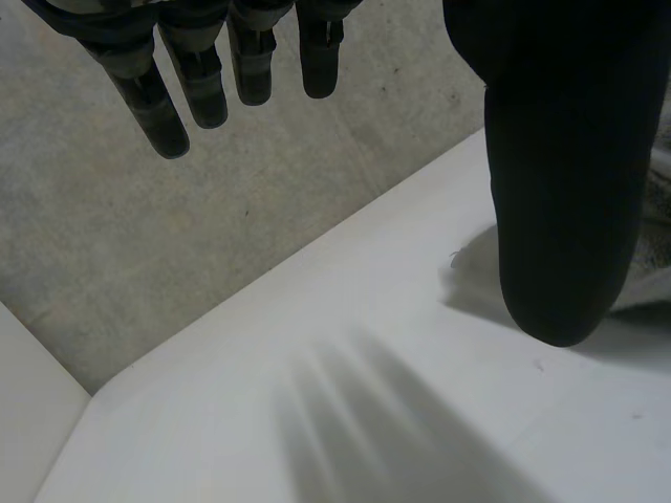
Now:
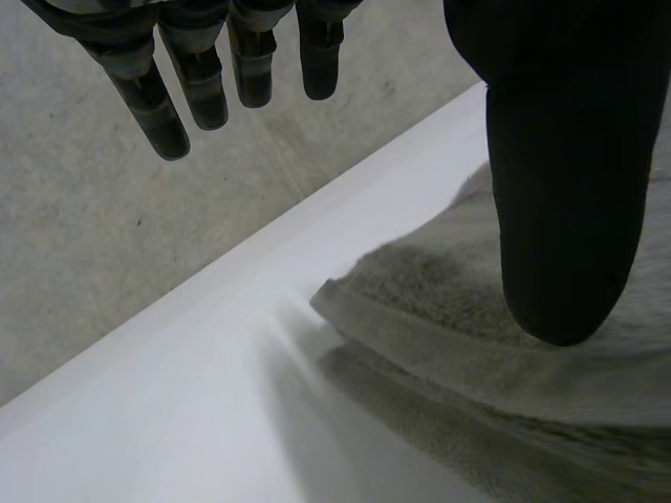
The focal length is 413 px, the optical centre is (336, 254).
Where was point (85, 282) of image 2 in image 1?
[203, 260]
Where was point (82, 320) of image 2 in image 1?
[199, 292]
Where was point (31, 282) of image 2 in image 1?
[164, 259]
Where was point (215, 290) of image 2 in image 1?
[320, 266]
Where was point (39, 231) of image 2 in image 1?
[171, 217]
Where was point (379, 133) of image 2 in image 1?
[445, 139]
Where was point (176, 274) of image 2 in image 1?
[274, 256]
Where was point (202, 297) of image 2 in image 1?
[309, 271]
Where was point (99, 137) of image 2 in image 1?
[220, 142]
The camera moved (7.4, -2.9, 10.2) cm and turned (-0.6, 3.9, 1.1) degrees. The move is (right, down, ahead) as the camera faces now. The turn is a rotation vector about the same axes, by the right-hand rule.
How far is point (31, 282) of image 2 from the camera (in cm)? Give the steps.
In image 1: (164, 259)
Lens distortion: small
Without the rotation = (164, 259) rotated by (0.6, -3.9, -1.1) degrees = (130, 258)
Shift in x = 130 − 31 = 99 px
Pixels from centre = 130 − 336 = -206 px
Depth = (focal length × move right − pixels from centre × move ahead) / shift = (413 × 7.4 − (-206) × 10.2) / 99 = (3056.2 − (-2101.2)) / 99 = 5157.4 / 99 = 52.1 cm
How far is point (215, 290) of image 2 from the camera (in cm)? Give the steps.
In image 1: (320, 266)
Lens distortion: small
Without the rotation = (320, 266) rotated by (0.6, -3.9, -1.1) degrees = (292, 262)
Shift in x = 292 − 215 = 77 px
Pixels from centre = 292 − 336 = -44 px
Depth = (focal length × move right − pixels from centre × move ahead) / shift = (413 × 7.4 − (-44) × 10.2) / 77 = (3056.2 − (-448.8)) / 77 = 3505 / 77 = 45.5 cm
